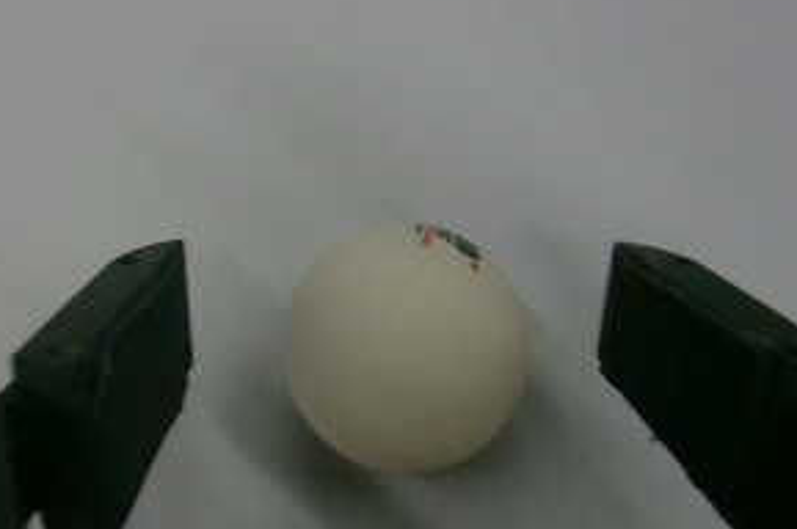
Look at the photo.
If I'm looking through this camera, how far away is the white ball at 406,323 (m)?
0.085 meters

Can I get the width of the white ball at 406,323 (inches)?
1.5 inches

